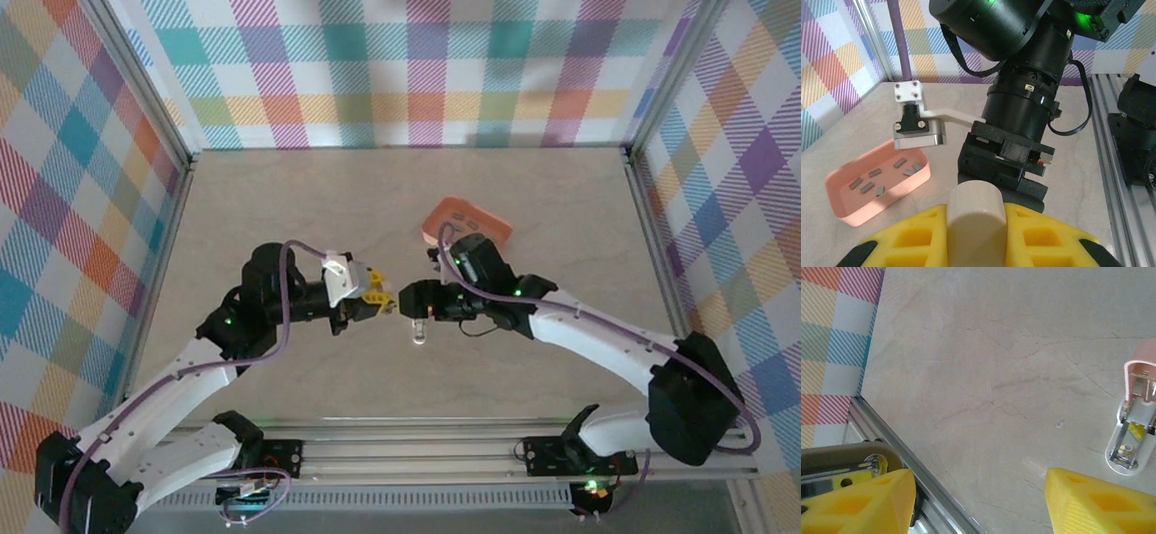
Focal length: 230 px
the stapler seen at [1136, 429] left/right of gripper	right
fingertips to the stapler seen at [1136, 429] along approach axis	7.4 cm
